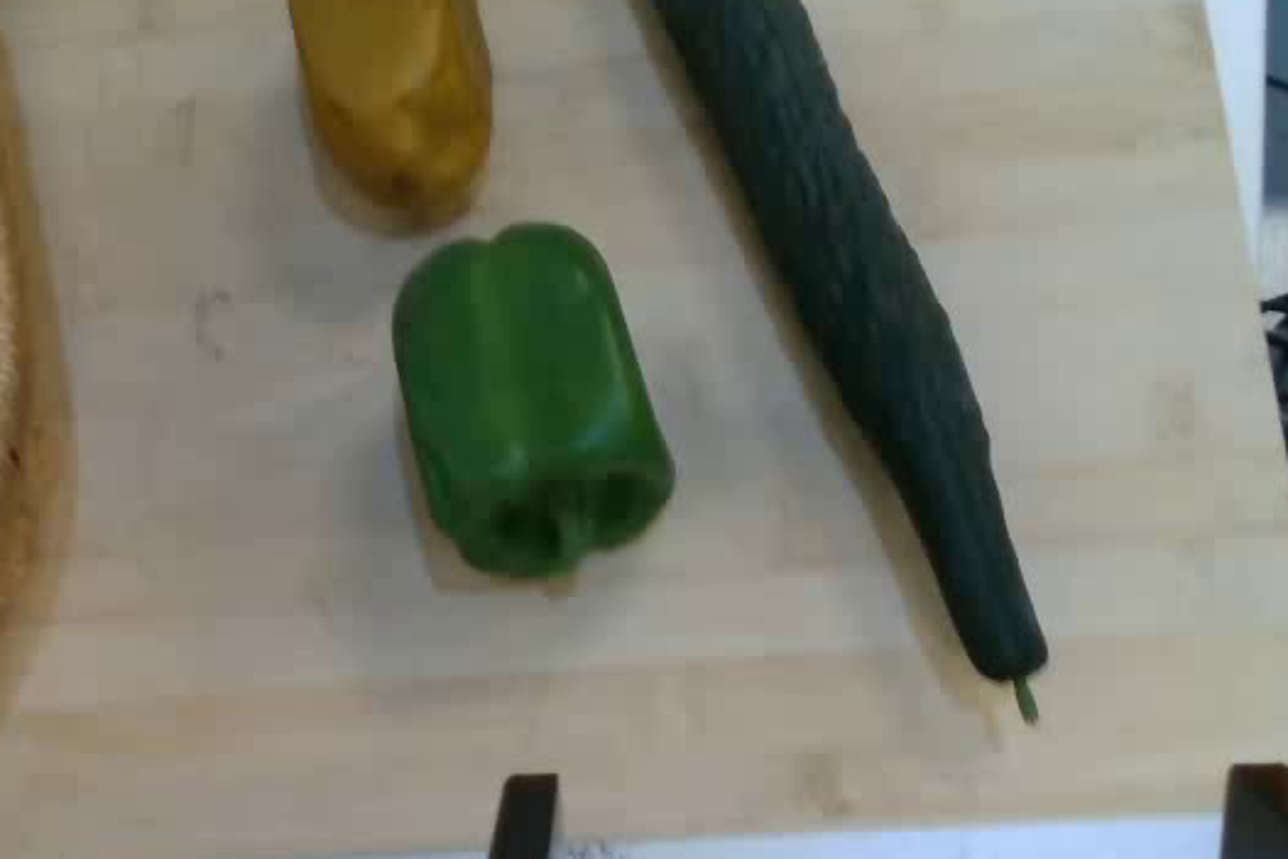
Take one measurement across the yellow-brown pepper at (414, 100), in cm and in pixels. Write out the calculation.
Physical size ≈ 5.1 cm
Opposite edges: (307, 100), (490, 100)
Size in pixels = 490 - 307 = 183 px
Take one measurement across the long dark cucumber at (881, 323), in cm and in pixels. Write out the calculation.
Physical size ≈ 3.5 cm
Opposite edges: (815, 354), (935, 299)
Size in pixels = sqrt((935 - 815)^2 + (354 - 299)^2) = 132 px
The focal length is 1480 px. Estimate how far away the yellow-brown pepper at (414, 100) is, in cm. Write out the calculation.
Depth = focal length * physical size / size in pixels = 1480 * 5.1 / 183 = 41.2 cm
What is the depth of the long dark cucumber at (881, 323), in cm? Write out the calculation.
Depth = focal length * physical size / size in pixels = 1480 * 3.5 / 132 = 39.2 cm
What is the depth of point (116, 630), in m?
0.426
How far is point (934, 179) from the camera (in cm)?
43.6
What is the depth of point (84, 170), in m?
0.465
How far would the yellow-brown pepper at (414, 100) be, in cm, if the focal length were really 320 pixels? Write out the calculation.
Depth = focal length * physical size / size in pixels = 320 * 5.1 / 183 = 8.9 cm
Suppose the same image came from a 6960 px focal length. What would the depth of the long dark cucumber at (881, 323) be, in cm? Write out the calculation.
Depth = focal length * physical size / size in pixels = 6960 * 3.5 / 132 = 184.5 cm
